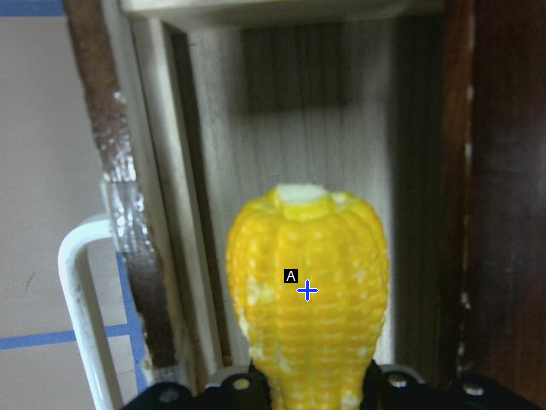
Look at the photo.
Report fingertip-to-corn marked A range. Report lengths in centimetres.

Roughly 6.8 centimetres

